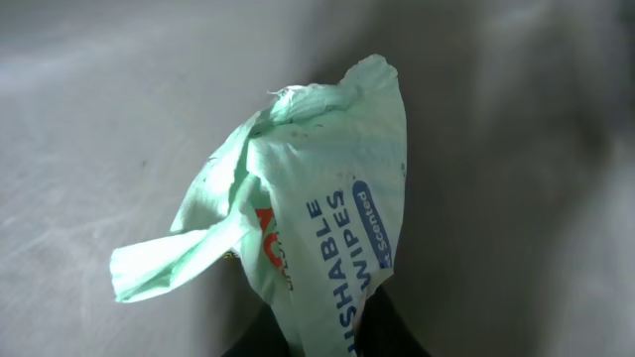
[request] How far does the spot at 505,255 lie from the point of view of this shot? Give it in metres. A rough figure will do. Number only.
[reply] 0.14
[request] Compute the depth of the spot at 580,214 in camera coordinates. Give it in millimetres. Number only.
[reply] 147
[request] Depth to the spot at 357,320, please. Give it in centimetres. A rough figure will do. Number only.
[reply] 7
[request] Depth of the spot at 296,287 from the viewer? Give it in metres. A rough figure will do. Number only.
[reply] 0.07
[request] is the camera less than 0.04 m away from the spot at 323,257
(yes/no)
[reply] no
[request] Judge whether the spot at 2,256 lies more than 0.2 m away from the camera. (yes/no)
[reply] no
